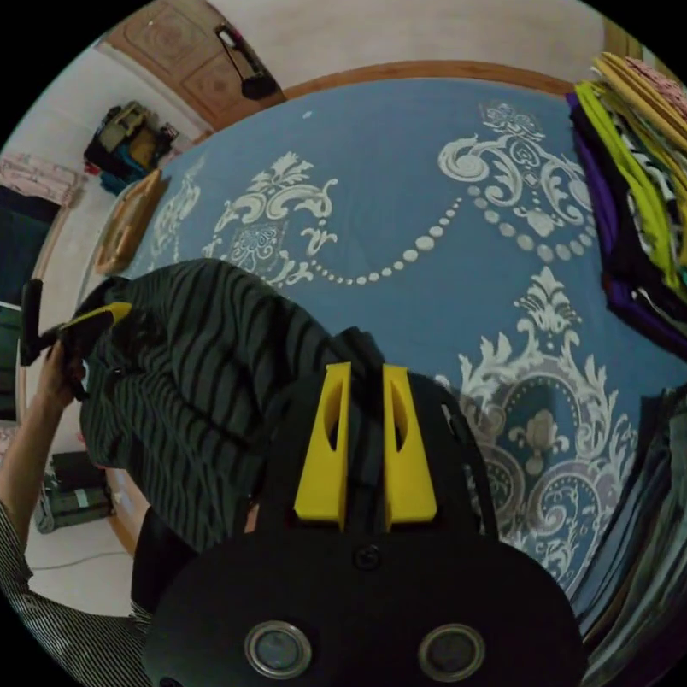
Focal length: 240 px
1. For the surface at column 303, row 255 and the surface at column 455, row 226, how much farther from the camera is the first? I need it in inches. Use a full sentence.
Relative to the camera, the surface at column 303, row 255 is deeper than the surface at column 455, row 226 by 2.7 inches.
2. The surface at column 165, row 489 is how far from the surface at column 432, row 367? I need it in inches. Use a full sentence.
The vector from the surface at column 432, row 367 to the surface at column 165, row 489 has a length of 19.1 inches.
3. How much farther from the camera is the surface at column 345, row 159 than the surface at column 436, row 233? I need it in inches. Use a full sentence.
Subtracting the depth of the surface at column 436, row 233 from that of the surface at column 345, row 159 gives 3.0 inches.
4. hey which is further back, the surface at column 409, row 250 or the surface at column 165, row 489
Use a full sentence.
Depth comparison of the surface at column 409, row 250 and the surface at column 165, row 489: the farther is the surface at column 165, row 489.
5. What's the 3D distance the surface at column 455, row 226 to the surface at column 345, row 159? I need it in inches. Reply in plain English.
Straight-line distance, the surface at column 455, row 226 to the surface at column 345, row 159: 8.6 inches.
